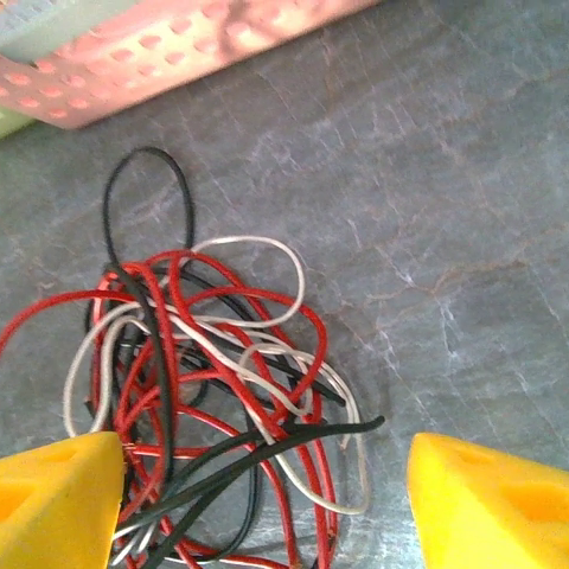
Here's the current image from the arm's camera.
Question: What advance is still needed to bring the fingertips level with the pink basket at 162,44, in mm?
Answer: Around 133 mm to go.

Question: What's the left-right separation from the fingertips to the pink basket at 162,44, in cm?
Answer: About 4.0 cm left, I think.

